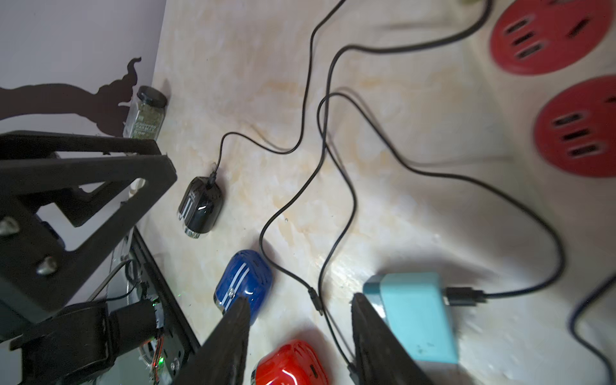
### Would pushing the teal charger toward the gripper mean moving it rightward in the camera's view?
no

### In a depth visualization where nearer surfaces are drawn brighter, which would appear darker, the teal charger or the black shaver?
the black shaver

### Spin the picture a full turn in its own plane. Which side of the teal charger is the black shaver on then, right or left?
left

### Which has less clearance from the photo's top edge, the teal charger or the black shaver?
the black shaver

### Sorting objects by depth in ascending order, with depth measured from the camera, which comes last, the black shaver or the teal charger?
the black shaver

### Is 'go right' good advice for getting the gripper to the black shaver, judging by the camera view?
no

